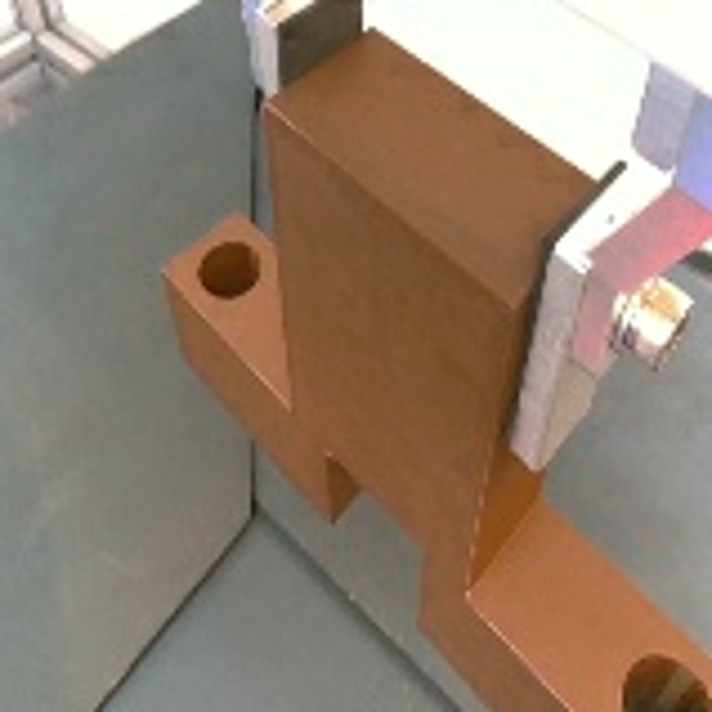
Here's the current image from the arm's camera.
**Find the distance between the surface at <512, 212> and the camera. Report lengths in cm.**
Approximately 13cm

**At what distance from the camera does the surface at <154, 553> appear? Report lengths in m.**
Approximately 0.39m

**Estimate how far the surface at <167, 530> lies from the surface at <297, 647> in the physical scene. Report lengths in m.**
Approximately 0.09m

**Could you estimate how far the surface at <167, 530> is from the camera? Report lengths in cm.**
Approximately 39cm

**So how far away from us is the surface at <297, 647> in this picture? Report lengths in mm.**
Approximately 384mm

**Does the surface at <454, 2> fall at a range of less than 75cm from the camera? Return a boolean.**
True

